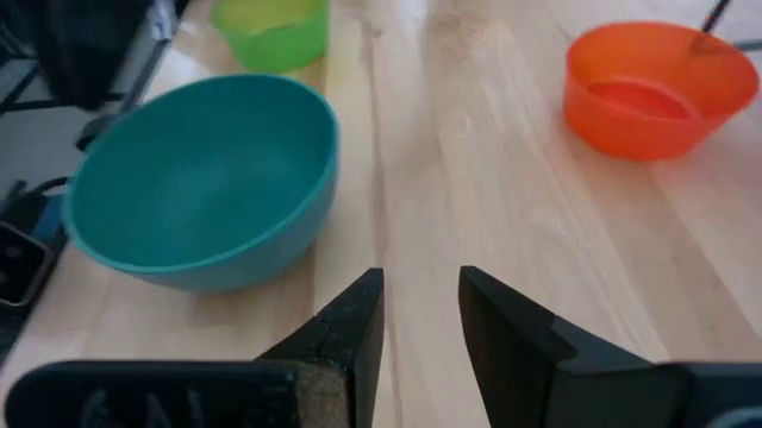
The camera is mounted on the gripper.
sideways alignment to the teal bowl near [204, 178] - left: 14 cm
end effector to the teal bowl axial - 17 cm
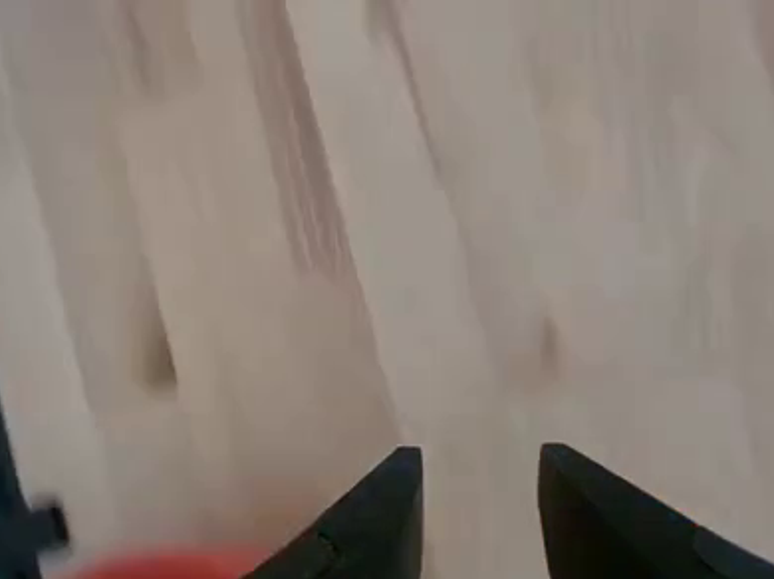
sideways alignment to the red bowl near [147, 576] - left: 13 cm
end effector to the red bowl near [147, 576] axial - 13 cm
